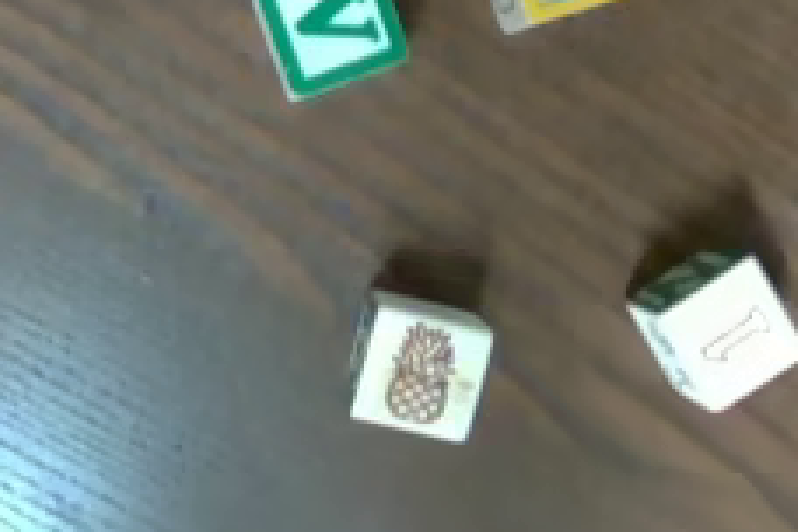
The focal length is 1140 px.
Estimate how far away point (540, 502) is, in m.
0.320
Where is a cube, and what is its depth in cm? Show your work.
Position in the image: (712, 316)
Edge pixels: (680, 263), (755, 386)
Apparent size = √((755 − 680)² + (386 − 263)²) = 144 px
Real size ≈ 3.7 cm
Depth = focal length × real size ÷ apparent size = 1140 × 3.7 ÷ 144 = 29.3 cm
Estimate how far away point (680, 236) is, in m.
0.319
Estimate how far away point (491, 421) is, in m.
0.317
